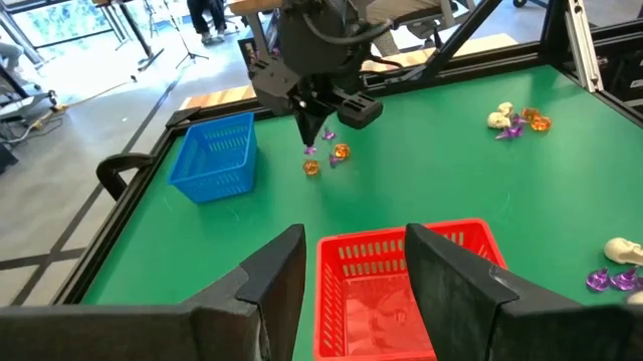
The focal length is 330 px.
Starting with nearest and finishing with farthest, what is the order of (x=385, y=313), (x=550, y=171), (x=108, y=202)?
(x=385, y=313) → (x=550, y=171) → (x=108, y=202)

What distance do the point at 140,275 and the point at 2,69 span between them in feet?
13.808

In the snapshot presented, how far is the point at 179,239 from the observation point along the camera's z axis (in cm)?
43.6

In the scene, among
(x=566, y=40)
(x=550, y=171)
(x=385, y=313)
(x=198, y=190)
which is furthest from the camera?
(x=566, y=40)

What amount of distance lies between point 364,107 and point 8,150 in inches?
140.14

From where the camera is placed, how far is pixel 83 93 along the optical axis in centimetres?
349.9

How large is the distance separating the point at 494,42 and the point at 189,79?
3267 millimetres

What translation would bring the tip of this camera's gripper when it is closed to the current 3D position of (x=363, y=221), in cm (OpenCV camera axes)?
(3.7, 2.7, 28.5)

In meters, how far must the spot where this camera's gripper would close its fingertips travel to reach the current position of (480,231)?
0.225

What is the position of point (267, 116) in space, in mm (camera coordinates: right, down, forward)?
(-111, -130, 636)

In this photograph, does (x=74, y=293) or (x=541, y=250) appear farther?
(x=74, y=293)

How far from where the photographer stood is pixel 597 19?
2.430 metres

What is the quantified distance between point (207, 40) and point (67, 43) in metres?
1.804

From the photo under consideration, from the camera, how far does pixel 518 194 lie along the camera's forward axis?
1.226 ft

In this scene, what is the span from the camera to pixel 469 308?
66mm

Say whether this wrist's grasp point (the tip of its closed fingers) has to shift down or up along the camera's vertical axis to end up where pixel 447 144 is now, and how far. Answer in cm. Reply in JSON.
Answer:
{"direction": "up", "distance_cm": 7.4}

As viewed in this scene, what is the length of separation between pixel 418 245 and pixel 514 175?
1.206 ft

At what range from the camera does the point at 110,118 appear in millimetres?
2982

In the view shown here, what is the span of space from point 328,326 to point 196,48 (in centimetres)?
422.3

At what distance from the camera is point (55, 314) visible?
36mm

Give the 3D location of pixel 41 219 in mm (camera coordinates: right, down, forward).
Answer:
(-1761, 223, 2000)

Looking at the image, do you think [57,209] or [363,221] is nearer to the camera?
[363,221]

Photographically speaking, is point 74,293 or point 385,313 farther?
point 74,293

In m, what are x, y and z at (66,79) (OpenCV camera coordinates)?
(-3.052, -1.229, 3.805)

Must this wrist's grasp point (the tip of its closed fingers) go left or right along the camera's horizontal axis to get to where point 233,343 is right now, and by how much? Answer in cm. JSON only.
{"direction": "left", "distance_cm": 2.4}

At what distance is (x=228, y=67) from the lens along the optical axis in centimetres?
331.8

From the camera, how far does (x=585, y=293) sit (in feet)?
0.919
